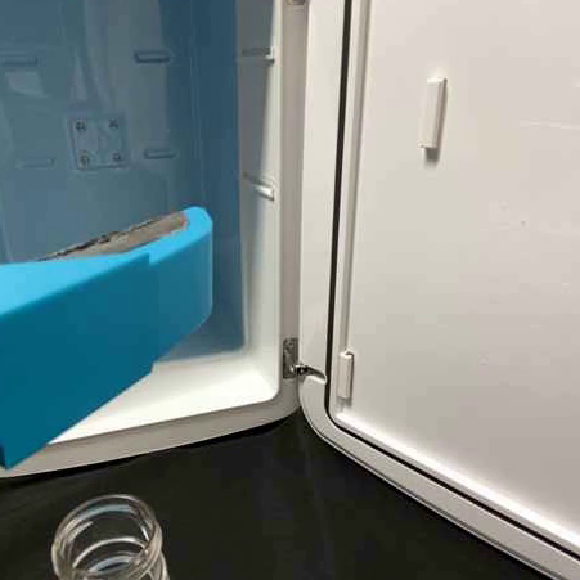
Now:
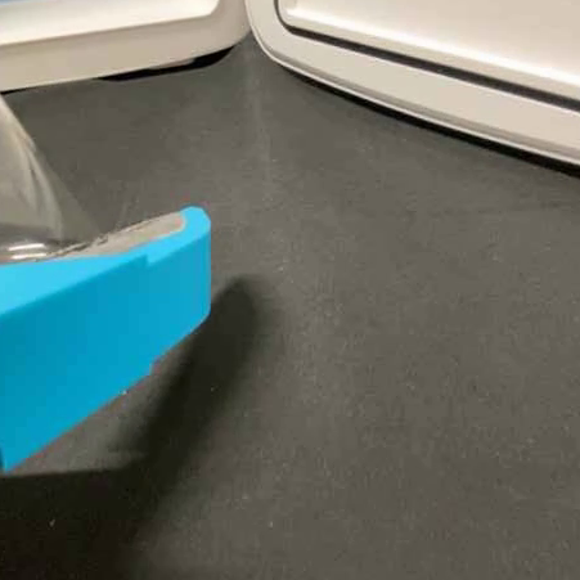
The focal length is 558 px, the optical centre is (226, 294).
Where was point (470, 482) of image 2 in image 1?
out of view
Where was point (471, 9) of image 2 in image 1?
[487, 465]
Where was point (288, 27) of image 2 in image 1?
[336, 425]
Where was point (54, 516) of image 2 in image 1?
out of view
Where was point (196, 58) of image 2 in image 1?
[255, 427]
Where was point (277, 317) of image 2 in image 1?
out of view
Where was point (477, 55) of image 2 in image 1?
[497, 498]
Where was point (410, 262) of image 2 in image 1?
out of view
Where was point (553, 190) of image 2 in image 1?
out of view
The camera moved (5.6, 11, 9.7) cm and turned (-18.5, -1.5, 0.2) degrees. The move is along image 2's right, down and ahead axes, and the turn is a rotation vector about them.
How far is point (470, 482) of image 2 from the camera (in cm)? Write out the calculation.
In image 1: out of view, so can't triangulate
Depth by eye ≈ 14.2 cm
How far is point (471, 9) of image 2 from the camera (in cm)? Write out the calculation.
In image 1: (487, 465)
Lens distortion: small
Corrected for the turn = (487, 465) rotated by (18.5, 1.5, -0.2) degrees = (493, 280)
Disparity in y = 280 - 9 = 271 px
Pixels from centre = 280 - 294 = -14 px
Depth = (focal length × move down - pixels from centre × move ahead) / disparity = (558 × 11 - (-14) × 9.7) / 271 = (6138 - (-135.8)) / 271 = 6273.8 / 271 = 23.2 cm
